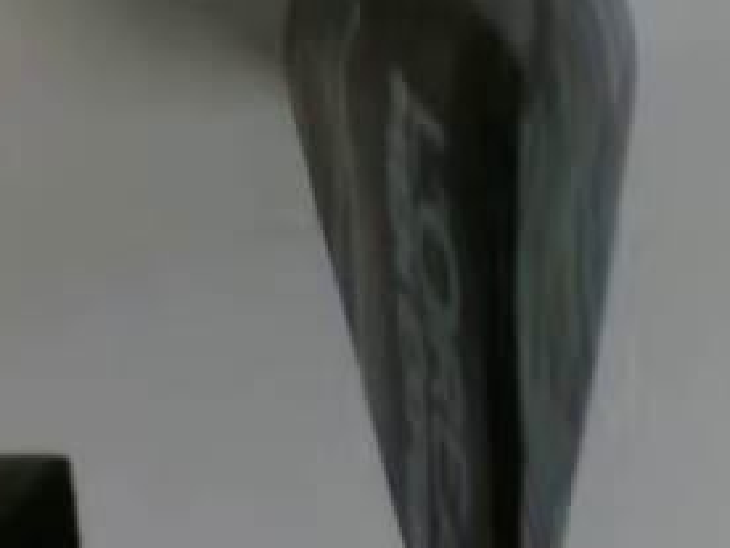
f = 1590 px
### Distance, the tube at (474, 297) to the point at (93, 197)? Report lengths in centimeters. Reply in plain English.
The real-world distance between the tube at (474, 297) and the point at (93, 197) is approximately 14.1 cm.

### Straight-line distance, the point at (376, 512) to the point at (538, 530)? Report lengths in centimeters. Reply in plain English.
Measured point to point, the point at (376, 512) and the point at (538, 530) are 14.1 cm apart.

### What distance is the tube at (474, 297) from the camera at? Report lengths in centimeters. Reply in plain English.
In this image, the depth of the tube at (474, 297) is roughly 12.9 cm.

### does the point at (538, 530) sit closer to the lens than the point at (93, 197) does
yes

### The point at (239, 25) and the point at (403, 226): which of them is farther from the lens? Reply in plain English.
Comparing the point at (239, 25) with the point at (403, 226), the object at greater depth is the point at (239, 25).

### Give an estimate of the distance between the point at (239, 25) and the point at (403, 226). Report lengths in centimeters. Reply in plain English.
The distance of the point at (239, 25) from the point at (403, 226) is about 11.3 cm.

